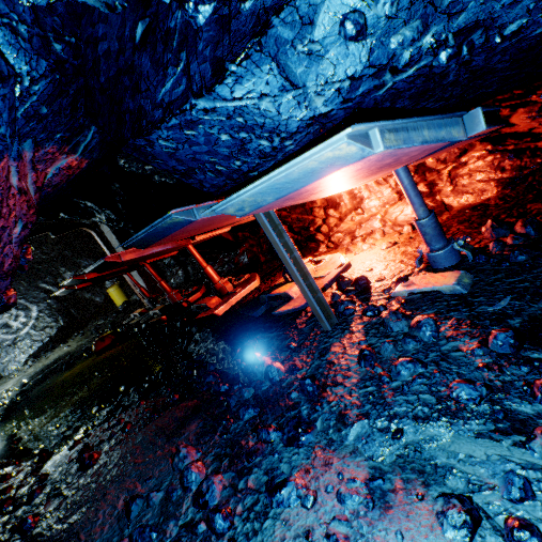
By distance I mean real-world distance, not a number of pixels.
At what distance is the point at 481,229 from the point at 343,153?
333 cm

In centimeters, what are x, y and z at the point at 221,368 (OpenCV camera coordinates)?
(-77, 152, 521)

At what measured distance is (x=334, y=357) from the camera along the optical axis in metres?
3.86

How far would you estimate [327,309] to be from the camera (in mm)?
4448

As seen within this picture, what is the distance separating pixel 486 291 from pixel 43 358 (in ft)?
52.1

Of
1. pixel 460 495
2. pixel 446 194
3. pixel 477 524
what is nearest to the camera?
pixel 477 524

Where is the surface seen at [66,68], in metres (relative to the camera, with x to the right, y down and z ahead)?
(-1.40, -1.38, 2.33)

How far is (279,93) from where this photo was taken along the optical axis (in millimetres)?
1896

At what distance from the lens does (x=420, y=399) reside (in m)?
2.82

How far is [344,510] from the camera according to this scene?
88.5 inches

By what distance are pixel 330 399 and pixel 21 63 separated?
137 inches

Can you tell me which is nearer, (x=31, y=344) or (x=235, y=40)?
(x=235, y=40)

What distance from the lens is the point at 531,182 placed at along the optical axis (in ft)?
17.7

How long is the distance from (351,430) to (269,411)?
1004 millimetres

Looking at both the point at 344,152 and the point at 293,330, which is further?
the point at 293,330

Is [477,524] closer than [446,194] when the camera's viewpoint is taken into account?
Yes

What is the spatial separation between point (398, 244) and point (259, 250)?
16.5ft

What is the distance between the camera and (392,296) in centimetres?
439

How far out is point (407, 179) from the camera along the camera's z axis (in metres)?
4.11

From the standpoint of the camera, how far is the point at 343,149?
7.33 ft

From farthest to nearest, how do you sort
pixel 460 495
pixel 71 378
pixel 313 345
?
pixel 71 378 > pixel 313 345 > pixel 460 495

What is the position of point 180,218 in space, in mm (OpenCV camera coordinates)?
(-1097, -620, 4089)

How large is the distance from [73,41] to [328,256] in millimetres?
5317
